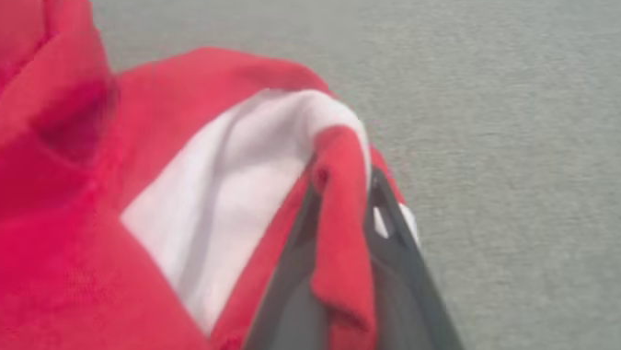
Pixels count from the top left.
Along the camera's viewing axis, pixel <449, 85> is 7.7 inches out.
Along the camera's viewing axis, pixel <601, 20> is 9.0 inches out.
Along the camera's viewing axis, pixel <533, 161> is 6.6 inches out.
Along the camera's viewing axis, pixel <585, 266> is 5.7 inches out.
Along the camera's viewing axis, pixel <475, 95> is 7.5 inches out.
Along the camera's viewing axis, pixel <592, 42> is 8.4 inches out.
